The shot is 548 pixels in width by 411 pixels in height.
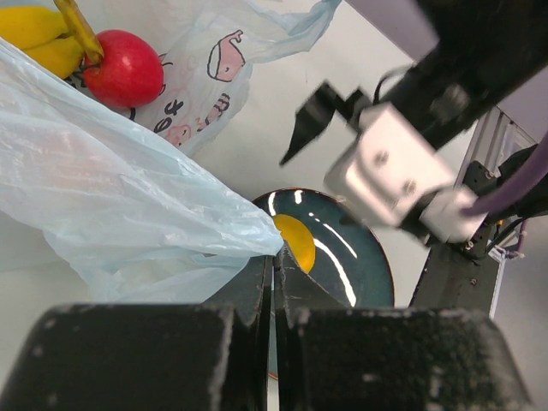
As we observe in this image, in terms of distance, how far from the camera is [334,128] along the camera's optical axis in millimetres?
502

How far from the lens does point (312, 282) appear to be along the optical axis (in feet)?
0.318

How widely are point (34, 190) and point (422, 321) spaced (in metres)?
0.149

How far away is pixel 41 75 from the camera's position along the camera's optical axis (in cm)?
13.1

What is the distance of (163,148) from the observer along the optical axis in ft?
0.434

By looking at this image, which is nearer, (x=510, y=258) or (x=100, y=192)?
(x=100, y=192)

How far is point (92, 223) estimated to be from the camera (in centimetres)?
13.6

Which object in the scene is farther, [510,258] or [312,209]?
[510,258]

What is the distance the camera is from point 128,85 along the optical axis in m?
0.347

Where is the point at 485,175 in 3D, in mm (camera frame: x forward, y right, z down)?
(586, 373, -51)

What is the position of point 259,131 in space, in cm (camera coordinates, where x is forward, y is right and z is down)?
(44.5, -2.2, -9.6)

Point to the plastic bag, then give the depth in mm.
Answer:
(111,188), 133 mm

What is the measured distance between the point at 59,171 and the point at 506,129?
80.8 cm

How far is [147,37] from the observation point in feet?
1.452

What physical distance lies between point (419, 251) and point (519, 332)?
19.5 cm

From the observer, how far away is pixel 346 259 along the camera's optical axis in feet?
1.328

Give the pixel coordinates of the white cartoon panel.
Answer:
[201, 94]

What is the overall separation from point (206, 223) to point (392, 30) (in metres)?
0.729

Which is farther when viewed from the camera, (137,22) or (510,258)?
(510,258)
